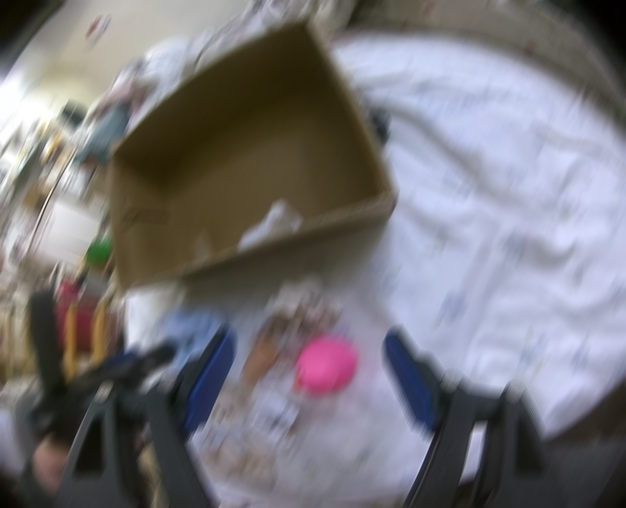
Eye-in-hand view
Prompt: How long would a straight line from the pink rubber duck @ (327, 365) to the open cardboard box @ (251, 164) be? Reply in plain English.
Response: Looks like 0.224 m.

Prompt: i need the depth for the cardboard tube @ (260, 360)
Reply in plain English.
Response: Roughly 0.191 m from the viewpoint.

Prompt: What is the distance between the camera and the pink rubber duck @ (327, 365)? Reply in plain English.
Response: Maybe 0.159 m.

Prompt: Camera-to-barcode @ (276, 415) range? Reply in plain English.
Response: 0.181 m or so.

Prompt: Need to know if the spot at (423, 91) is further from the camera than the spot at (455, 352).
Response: Yes.

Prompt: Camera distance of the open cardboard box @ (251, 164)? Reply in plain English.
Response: Roughly 0.251 m from the viewpoint.

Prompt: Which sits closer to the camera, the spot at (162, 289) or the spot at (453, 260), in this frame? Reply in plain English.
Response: The spot at (453, 260) is closest.

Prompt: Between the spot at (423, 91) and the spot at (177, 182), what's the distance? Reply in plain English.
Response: Around 0.364 m, point to point.

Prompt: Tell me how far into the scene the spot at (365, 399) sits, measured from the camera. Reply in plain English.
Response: 0.170 m, roughly.

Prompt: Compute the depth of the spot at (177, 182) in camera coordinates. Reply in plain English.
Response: Estimated at 0.290 m.

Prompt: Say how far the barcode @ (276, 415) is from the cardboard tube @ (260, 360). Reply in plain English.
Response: Just about 0.052 m.

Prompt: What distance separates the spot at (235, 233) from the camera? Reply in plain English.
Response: Roughly 0.262 m.

